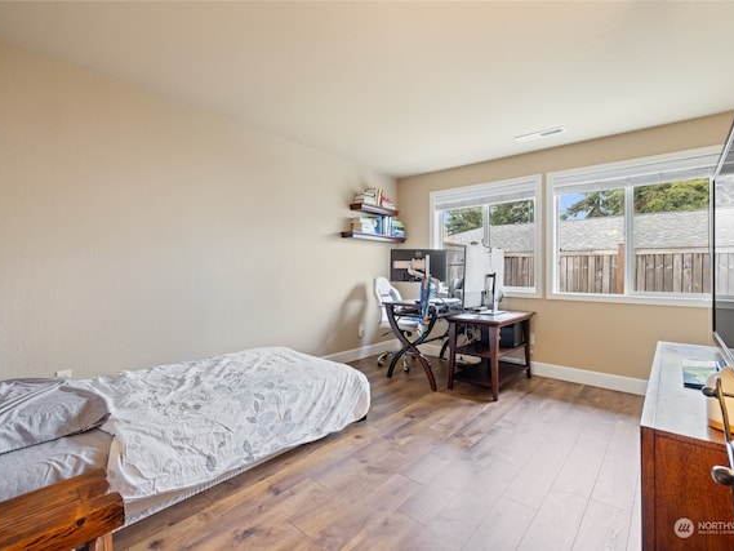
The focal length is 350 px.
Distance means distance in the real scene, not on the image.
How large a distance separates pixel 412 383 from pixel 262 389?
1.73 metres

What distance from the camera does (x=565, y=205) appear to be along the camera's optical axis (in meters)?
3.62

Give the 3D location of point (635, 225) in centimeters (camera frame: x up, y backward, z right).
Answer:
(46, -330, 246)

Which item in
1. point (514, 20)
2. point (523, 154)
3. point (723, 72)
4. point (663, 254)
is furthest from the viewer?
point (523, 154)

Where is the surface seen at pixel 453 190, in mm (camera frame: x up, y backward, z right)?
(1027, -4278, 1036)

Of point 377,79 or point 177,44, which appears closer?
point 177,44

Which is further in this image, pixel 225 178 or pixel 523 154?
pixel 523 154

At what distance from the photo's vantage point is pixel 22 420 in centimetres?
138

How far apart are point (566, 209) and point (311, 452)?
10.8 feet

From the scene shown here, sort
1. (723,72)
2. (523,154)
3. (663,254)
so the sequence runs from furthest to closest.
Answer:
(523,154) → (663,254) → (723,72)

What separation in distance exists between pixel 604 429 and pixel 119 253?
11.6 feet

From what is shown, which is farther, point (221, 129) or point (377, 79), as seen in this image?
point (221, 129)

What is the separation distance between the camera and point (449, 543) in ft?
4.70

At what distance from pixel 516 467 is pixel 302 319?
2269 mm

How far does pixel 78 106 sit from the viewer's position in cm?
218

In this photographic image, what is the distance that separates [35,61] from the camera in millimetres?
2026

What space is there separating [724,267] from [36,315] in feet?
11.8

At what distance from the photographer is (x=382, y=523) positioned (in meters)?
1.54

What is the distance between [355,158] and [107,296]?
2720 millimetres

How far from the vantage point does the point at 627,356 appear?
322 centimetres

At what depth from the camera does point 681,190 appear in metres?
3.08

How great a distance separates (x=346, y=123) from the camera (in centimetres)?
301

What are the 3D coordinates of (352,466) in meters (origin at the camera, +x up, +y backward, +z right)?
(-1.07, -1.97, -0.08)
